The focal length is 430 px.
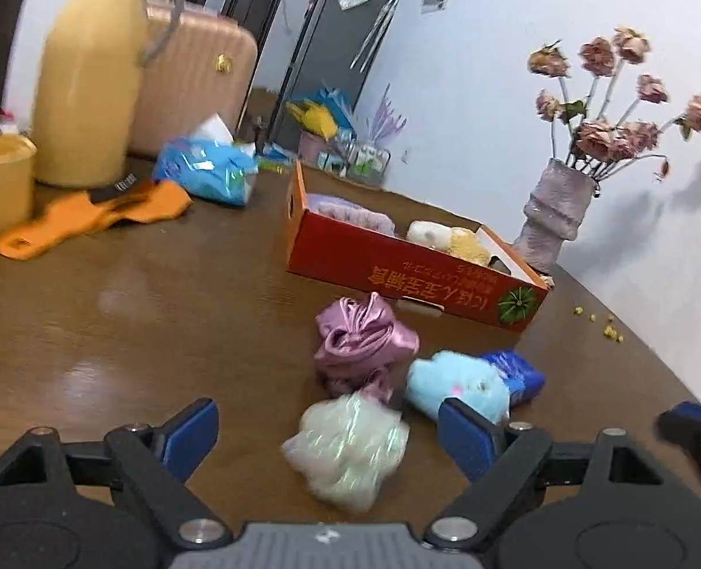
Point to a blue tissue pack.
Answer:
(519, 373)

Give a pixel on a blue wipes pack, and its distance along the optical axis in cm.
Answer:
(207,170), 52.9 cm

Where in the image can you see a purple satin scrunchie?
(360, 338)

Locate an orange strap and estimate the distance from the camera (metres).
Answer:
(88, 217), 0.383 metres

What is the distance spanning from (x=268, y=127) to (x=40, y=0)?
212.3cm

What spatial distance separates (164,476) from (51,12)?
9.996ft

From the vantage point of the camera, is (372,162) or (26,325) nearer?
(26,325)

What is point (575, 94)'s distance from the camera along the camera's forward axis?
110.1cm

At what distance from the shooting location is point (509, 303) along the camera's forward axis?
51.5 cm

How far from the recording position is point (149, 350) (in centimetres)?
27.4

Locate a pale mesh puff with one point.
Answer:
(345, 451)

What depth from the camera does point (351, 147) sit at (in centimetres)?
225.1

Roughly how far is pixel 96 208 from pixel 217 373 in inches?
10.22

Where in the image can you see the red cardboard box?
(412, 266)

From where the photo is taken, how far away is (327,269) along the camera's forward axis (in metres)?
0.454

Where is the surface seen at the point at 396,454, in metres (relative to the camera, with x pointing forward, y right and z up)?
(0.228, 0.026, -0.095)

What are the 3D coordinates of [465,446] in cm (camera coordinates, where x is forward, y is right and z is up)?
(11.8, 3.4, -4.7)

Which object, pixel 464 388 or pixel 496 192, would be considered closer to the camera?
pixel 464 388

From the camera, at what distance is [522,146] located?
1.332m

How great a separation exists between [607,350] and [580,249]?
0.471 m

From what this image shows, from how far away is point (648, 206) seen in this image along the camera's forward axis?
83.0cm

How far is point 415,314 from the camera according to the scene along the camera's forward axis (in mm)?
476

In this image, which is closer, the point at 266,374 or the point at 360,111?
the point at 266,374
